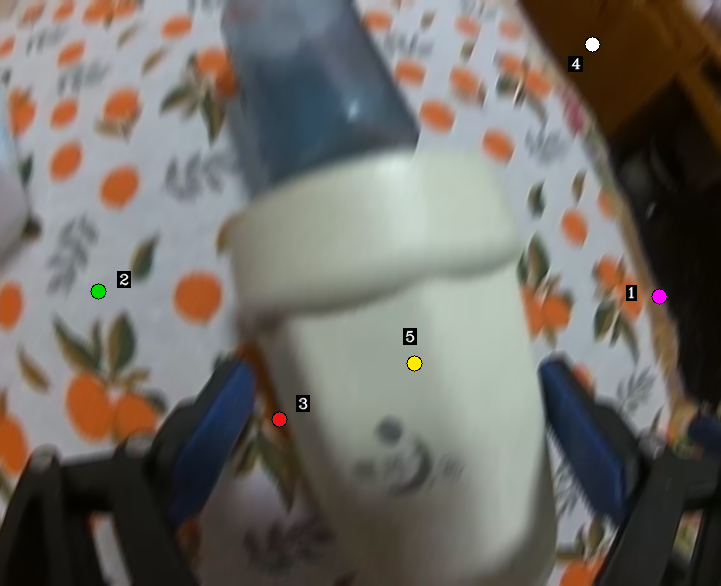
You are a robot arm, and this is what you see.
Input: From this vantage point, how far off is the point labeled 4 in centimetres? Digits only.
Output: 96.3
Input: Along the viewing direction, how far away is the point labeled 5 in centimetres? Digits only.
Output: 8.6
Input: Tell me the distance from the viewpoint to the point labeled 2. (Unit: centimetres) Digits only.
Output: 14.1
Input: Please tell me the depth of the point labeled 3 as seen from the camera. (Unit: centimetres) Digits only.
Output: 14.8
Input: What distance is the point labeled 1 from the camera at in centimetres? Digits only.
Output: 53.7
